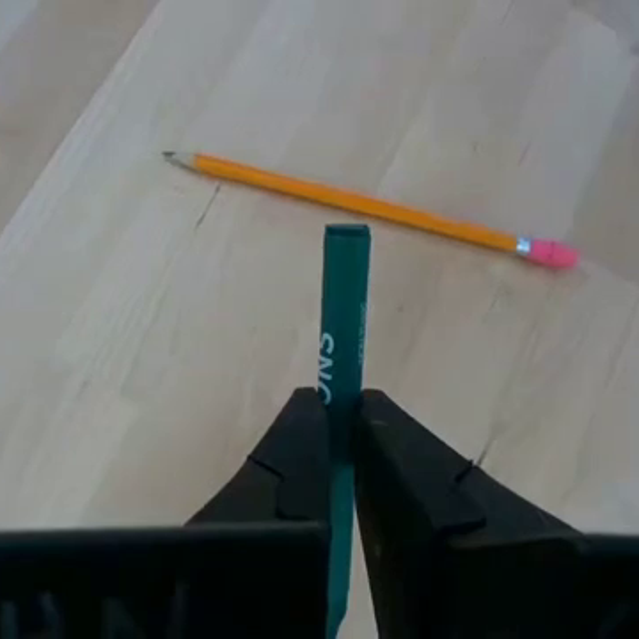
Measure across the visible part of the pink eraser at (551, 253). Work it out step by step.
True size ≈ 2.4 cm
Endpoints: (531, 248), (577, 261)
Size in the image = sqrt((577 - 531)^2 + (261 - 248)^2) = 48 px
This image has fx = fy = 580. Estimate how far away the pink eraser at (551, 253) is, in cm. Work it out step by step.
Distance = focal length * true size / size in the image = 580 * 2.4 / 48 = 29.0 cm
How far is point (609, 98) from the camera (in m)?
0.306
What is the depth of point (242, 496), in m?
0.066
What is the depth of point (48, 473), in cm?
24.2
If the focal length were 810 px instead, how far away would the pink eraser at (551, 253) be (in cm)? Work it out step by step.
Distance = focal length * true size / size in the image = 810 * 2.4 / 48 = 40.5 cm
